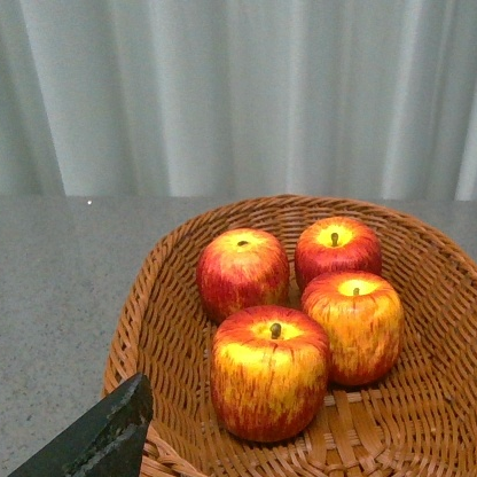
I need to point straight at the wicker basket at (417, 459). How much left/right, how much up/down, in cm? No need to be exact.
Right 6 cm; down 14 cm.

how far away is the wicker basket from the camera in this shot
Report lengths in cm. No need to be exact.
~25 cm.

